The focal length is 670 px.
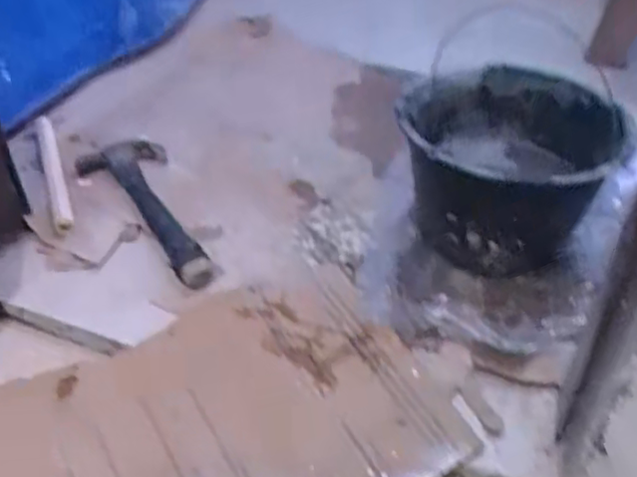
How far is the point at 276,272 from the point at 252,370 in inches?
6.32

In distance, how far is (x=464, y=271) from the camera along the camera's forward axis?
0.79m

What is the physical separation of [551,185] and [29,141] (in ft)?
2.59

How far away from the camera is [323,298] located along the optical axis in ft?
2.48

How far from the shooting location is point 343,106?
1.12m

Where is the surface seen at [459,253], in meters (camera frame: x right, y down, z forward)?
(0.165, 0.018, 0.784)

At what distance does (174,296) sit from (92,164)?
30.8 cm

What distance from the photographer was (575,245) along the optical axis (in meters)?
0.85

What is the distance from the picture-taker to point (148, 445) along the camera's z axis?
25.48 inches

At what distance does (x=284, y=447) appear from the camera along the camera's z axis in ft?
2.09

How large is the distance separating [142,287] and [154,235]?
0.08 metres

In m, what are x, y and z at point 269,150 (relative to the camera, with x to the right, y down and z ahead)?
(-0.073, -0.131, 1.003)

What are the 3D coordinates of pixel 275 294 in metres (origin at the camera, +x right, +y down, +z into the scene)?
(-0.049, 0.064, 0.765)

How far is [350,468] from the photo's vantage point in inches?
24.73

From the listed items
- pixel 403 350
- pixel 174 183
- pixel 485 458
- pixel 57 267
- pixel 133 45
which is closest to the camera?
pixel 485 458

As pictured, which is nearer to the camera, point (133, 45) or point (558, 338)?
point (558, 338)

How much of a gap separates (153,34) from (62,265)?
2.202 feet

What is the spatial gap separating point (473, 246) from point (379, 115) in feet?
1.38

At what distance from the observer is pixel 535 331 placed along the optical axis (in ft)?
2.35

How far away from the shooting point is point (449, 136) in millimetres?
890

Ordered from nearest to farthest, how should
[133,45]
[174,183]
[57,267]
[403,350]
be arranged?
[403,350], [57,267], [174,183], [133,45]

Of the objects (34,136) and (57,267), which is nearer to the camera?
(57,267)

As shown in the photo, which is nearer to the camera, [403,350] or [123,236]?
[403,350]
